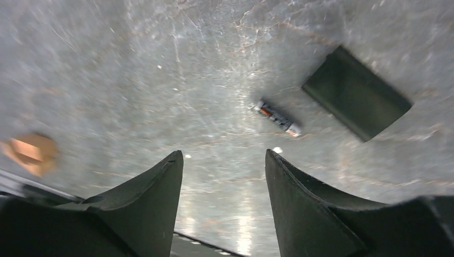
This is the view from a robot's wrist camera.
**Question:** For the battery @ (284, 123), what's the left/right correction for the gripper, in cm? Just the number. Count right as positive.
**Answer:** +4.9

